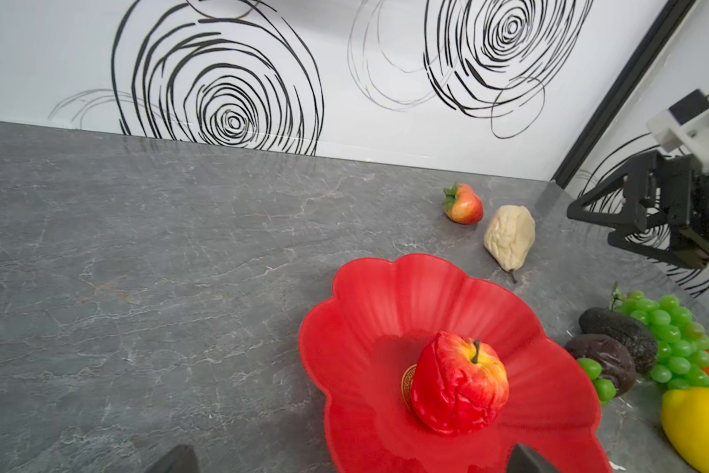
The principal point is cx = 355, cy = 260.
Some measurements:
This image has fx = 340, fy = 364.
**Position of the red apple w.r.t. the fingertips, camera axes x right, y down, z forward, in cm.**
7.9, 2.9, 14.9

